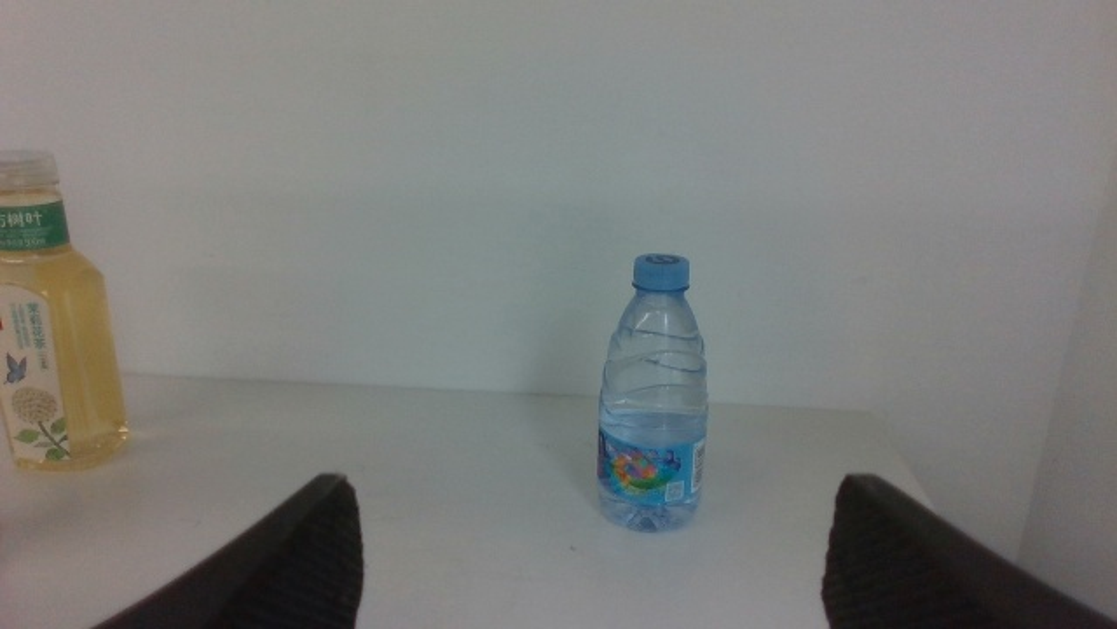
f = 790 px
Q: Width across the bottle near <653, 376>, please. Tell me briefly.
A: 6.2 centimeters, roughly.
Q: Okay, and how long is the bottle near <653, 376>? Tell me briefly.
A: About 16.7 centimeters, I think.
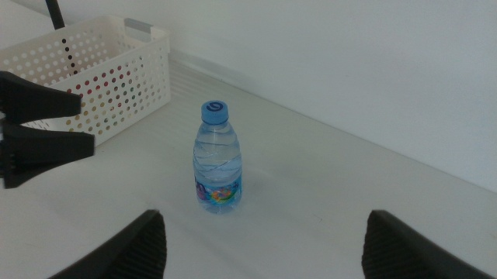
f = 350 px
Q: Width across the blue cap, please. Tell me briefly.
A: 3.0 centimeters, roughly.
